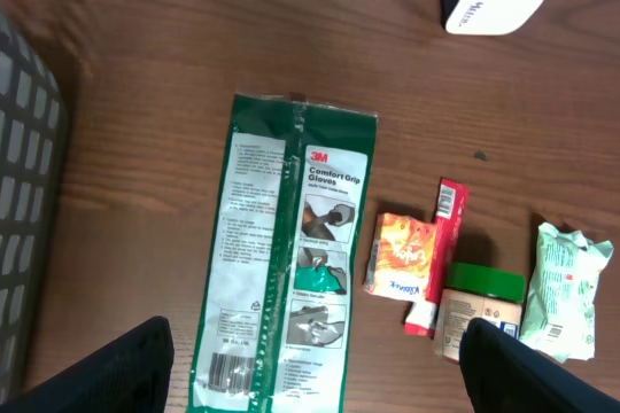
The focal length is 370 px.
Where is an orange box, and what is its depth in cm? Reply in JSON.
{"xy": [398, 269], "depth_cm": 33.4}
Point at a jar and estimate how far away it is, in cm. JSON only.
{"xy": [483, 293], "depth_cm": 31.0}
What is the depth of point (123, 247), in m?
0.33
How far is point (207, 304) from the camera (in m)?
0.32
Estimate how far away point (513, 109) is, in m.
0.40
